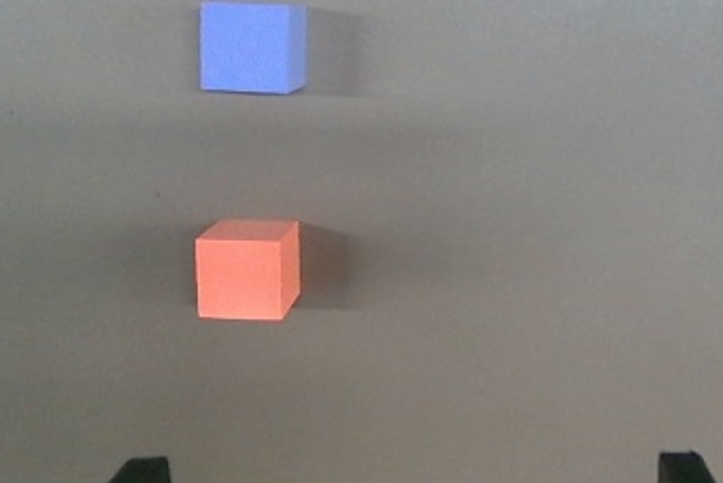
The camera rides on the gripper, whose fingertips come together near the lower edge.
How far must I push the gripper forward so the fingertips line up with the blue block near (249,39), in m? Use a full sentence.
Depth-wise, along the approach, the blue block near (249,39) lies in front of the fingers by 0.409m.
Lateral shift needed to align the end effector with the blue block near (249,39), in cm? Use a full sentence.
The TCP must translate sideways to align with the blue block near (249,39), by 13.5cm to the left.
